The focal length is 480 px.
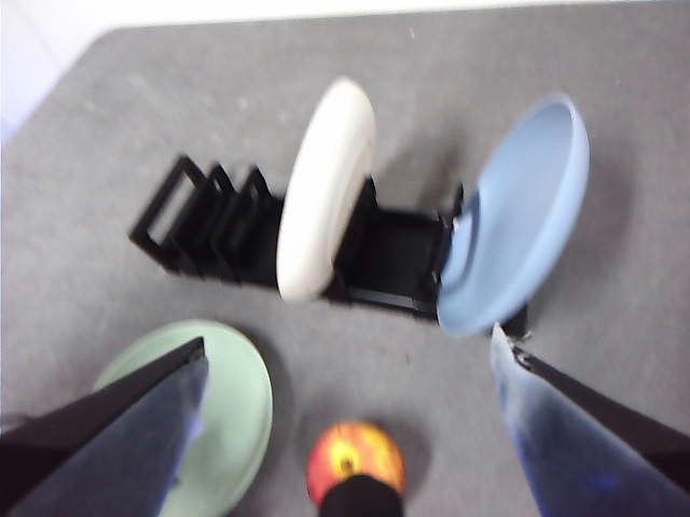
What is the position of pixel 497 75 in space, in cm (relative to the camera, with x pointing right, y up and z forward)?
(17.8, 22.5, 60.4)

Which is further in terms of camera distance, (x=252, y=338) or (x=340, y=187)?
(x=252, y=338)

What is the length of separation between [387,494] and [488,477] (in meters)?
0.264

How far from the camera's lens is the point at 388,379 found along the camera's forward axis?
440mm

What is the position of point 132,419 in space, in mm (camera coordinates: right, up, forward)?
(-42, -31, 92)

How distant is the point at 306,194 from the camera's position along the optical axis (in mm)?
336

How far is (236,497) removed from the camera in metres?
0.398

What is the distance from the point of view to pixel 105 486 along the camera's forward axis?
85 millimetres

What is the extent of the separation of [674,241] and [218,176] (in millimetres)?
463

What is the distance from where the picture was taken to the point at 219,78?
762 millimetres

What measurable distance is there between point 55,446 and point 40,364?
575mm

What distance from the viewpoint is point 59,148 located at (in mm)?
772

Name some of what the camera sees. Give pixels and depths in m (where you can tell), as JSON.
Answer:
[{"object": "cream plate", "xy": [325, 189], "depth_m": 0.344}, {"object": "blue plate", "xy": [518, 215], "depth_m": 0.403}, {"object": "apple", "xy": [355, 458], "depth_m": 0.359}, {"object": "rack", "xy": [217, 226]}, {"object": "green plate", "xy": [232, 414], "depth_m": 0.461}]

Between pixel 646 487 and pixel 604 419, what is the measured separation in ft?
0.048

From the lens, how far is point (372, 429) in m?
0.375

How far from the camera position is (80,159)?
2.427 feet

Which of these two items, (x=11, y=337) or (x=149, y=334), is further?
(x=11, y=337)

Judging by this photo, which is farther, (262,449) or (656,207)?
(656,207)
